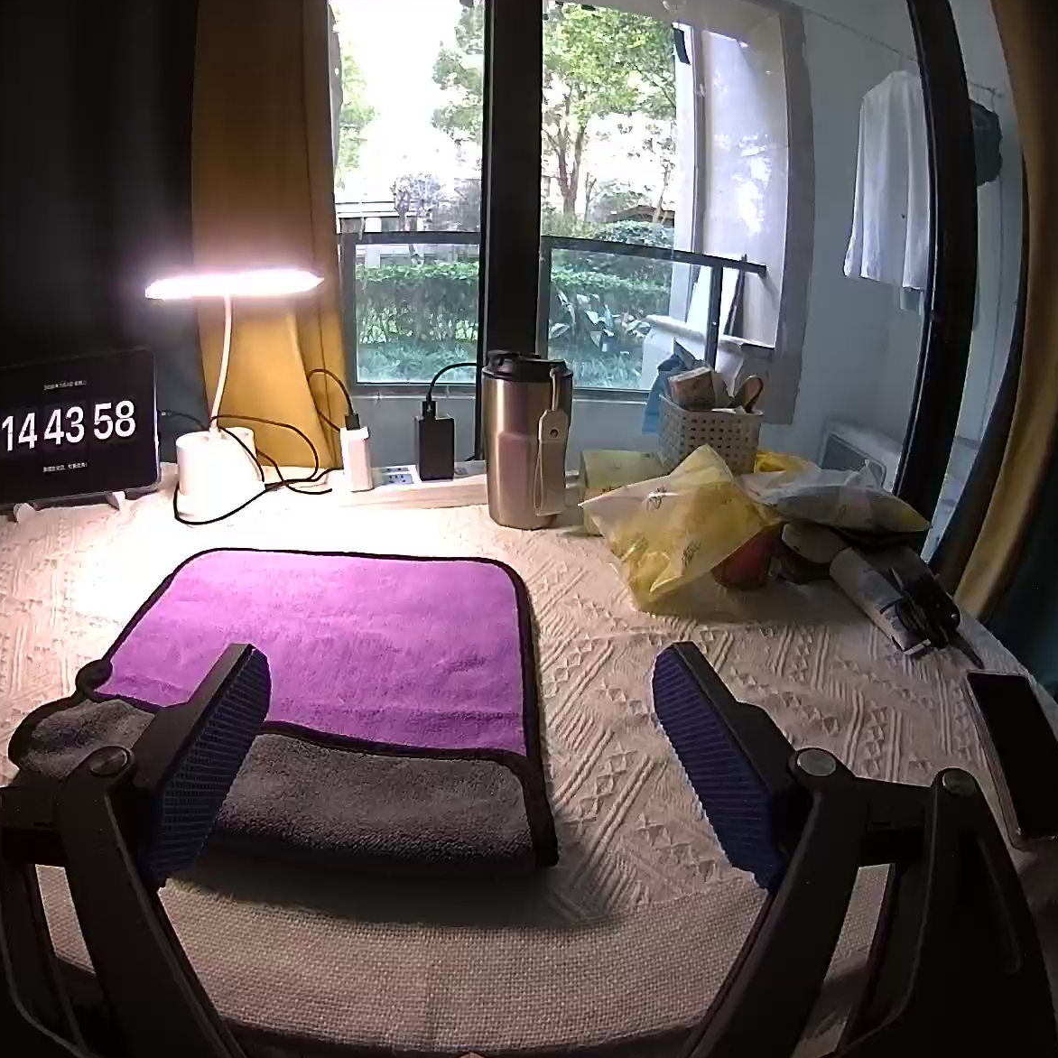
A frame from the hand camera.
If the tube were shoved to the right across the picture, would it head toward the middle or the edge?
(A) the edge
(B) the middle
A
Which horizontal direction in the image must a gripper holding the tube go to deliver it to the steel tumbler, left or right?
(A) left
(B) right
A
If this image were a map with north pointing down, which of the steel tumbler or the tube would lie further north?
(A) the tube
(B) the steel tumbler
A
